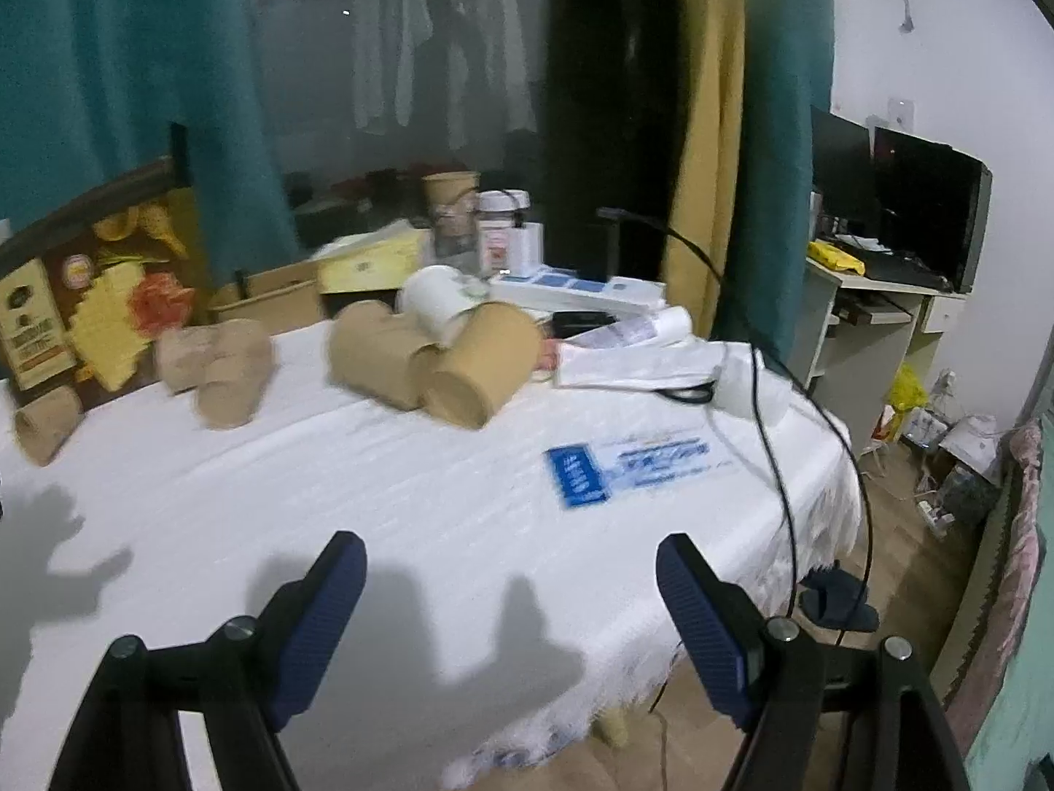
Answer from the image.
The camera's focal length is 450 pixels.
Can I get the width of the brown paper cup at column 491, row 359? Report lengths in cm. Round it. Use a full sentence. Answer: Measured across, the brown paper cup at column 491, row 359 comes to 5 centimeters.
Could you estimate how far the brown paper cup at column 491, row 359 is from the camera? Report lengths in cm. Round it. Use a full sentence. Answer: From the lens, the brown paper cup at column 491, row 359 is about 30 centimeters away.
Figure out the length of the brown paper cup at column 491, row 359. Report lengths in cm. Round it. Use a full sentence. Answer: The longest measurement of the brown paper cup at column 491, row 359 is around 10 centimeters.
